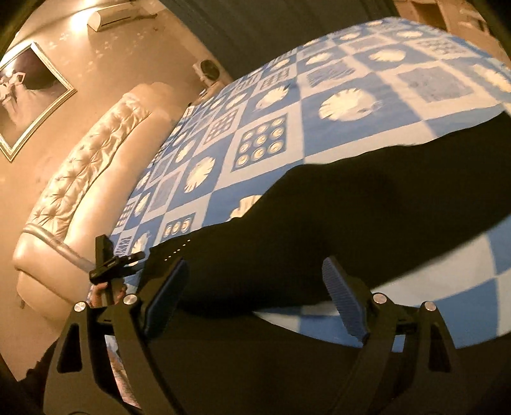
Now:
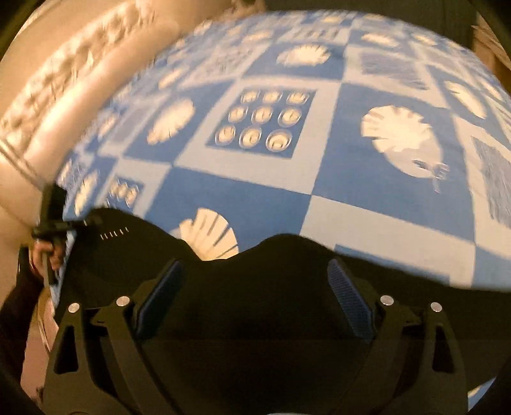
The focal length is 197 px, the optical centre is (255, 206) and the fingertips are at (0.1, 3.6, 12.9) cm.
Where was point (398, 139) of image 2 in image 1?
[344, 107]
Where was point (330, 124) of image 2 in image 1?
[302, 123]
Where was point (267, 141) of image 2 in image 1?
[269, 150]
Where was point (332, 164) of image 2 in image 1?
[310, 140]
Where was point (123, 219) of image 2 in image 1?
[184, 236]
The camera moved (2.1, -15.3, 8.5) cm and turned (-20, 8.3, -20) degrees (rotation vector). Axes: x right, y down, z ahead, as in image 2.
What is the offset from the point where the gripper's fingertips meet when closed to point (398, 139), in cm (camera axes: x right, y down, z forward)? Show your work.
In image 1: (344, 107)
Lens distortion: noticeable, but triangulation still works here
Corrected for the turn = (344, 107) rotated by (20, -8.3, 20) degrees = (374, 55)
Shift in y = 55 − 139 = -84 px
Pixels from centre = 55 − 206 = -151 px
Depth = (focal length × move down − pixels from centre × move ahead) / shift = (197 × (-15.3) − (-151) × 8.5) / (-84) = (-3014.1 − (-1283.5)) / (-84) = -1730.6 / (-84) = 20.6 cm
Right of the camera ≈ 19.5 cm
Down from the camera ≈ -9.1 cm
Offset = (right, down, depth) − fingertips = (19.5, -9.1, 20.6) − (0.1, 3.6, 12.9) = (19.4, -12.7, 7.7) cm
Is that point where the fingertips would close? no
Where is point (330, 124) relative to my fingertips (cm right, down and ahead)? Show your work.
In image 1: (302, 123)
Lens distortion: noticeable, but triangulation still works here
Corrected for the turn = (302, 123) rotated by (20, -8.3, 20) degrees = (323, 53)
Shift in y = 53 − 124 = -71 px
Pixels from centre = 53 − 206 = -153 px
Depth = (focal length × move down − pixels from centre × move ahead) / shift = (197 × (-15.3) − (-153) × 8.5) / (-71) = (-3014.1 − (-1300.5)) / (-71) = -1713.6 / (-71) = 24.1 cm
Right of the camera ≈ 10.3 cm
Down from the camera ≈ -11.2 cm
Offset = (right, down, depth) − fingertips = (10.3, -11.2, 24.1) − (0.1, 3.6, 12.9) = (10.2, -14.8, 11.2) cm
Is that point where the fingertips would close? no
